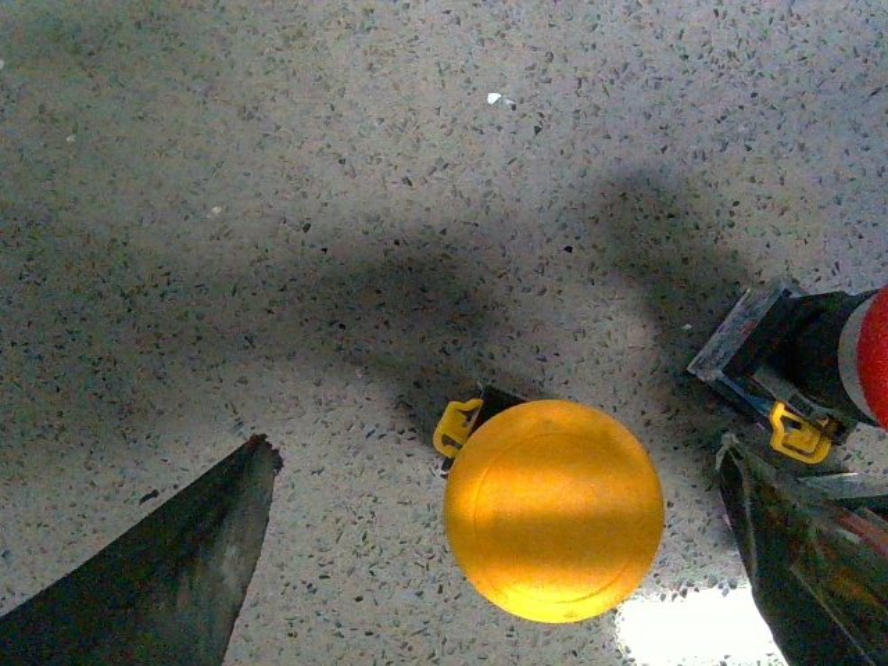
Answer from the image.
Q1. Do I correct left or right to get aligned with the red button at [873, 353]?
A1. Right, as far as I can tell.

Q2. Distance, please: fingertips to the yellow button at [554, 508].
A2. Estimated at 15 mm.

